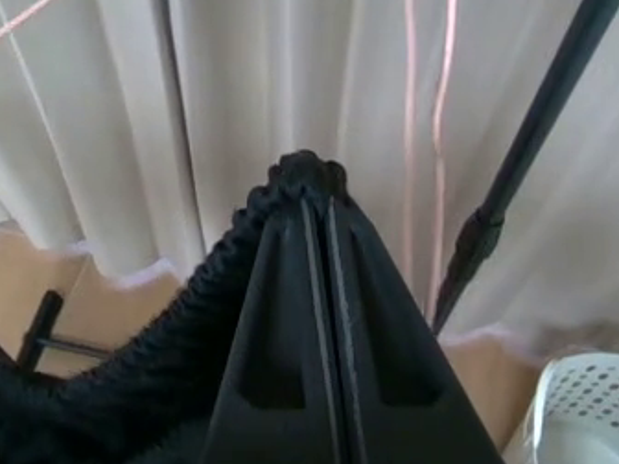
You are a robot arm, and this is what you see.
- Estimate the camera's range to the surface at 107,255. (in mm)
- approximately 1283 millimeters
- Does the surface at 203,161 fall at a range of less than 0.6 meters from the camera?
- no
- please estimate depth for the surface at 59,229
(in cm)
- approximately 134.4 centimeters
